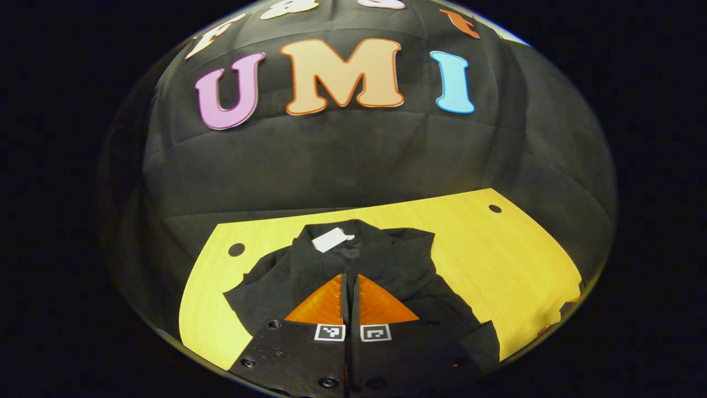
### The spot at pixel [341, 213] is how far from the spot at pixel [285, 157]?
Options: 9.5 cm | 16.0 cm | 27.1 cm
27.1 cm

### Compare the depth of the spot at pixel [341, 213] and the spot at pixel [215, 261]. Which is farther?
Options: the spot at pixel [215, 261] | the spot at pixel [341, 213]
the spot at pixel [341, 213]

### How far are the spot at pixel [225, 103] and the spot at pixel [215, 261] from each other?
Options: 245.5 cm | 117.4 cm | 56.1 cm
56.1 cm

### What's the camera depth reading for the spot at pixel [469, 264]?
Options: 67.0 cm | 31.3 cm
31.3 cm

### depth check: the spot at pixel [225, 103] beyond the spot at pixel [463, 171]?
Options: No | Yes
No

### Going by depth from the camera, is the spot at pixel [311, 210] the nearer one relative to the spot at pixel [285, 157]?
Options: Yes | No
No

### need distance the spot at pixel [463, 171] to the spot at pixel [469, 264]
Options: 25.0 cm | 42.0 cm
42.0 cm

